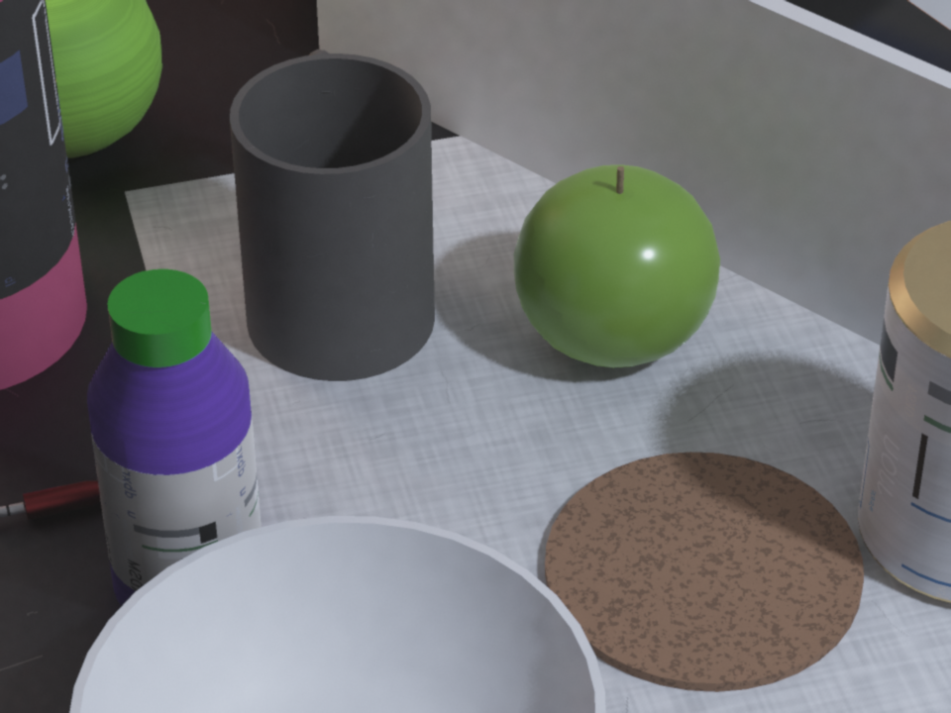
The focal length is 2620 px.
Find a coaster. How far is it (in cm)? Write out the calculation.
Position in the image: (705, 570)
Edge pixels: (545, 564), (863, 579)
Span in the image = sqrt((863 - 545)**2 + (579 - 564)**2) = 318 px
Actual span ~ 10.4 cm
Distance = focal length * actual span / span in the image = 2620 * 10.4 / 318 = 85.7 cm
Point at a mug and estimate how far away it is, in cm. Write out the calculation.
Position in the image: (335, 227)
Edge pixels: (329, 53), (335, 380)
Span in the image = sqrt((335 - 329)**2 + (380 - 53)**2) = 327 px
Actual span ~ 11.5 cm
Distance = focal length * actual span / span in the image = 2620 * 11.5 / 327 = 92.1 cm
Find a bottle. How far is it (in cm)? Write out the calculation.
Position in the image: (168, 430)
Edge pixels: (150, 269), (190, 554)
Span in the image = sqrt((190 - 150)**2 + (554 - 269)**2) = 288 px
Actual span ~ 9.2 cm
Distance = focal length * actual span / span in the image = 2620 * 9.2 / 288 = 83.7 cm
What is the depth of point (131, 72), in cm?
99.3
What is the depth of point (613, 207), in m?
0.90
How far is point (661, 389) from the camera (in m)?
0.93
